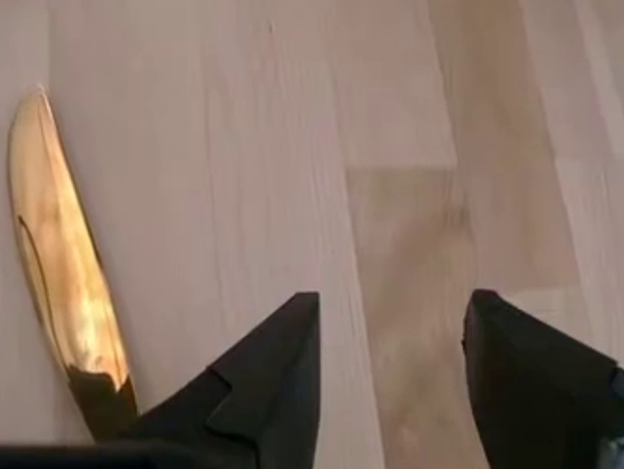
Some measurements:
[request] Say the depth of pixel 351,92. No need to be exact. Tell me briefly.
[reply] About 22 cm from the camera.
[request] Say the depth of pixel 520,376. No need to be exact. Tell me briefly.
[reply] About 8 cm from the camera.
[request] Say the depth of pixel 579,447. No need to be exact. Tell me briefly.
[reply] About 6 cm from the camera.
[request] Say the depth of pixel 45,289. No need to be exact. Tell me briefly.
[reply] About 17 cm from the camera.
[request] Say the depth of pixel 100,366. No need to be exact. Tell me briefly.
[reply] About 17 cm from the camera.
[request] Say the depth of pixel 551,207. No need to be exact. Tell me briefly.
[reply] About 24 cm from the camera.
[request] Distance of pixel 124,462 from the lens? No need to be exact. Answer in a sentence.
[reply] The depth is 4 cm.
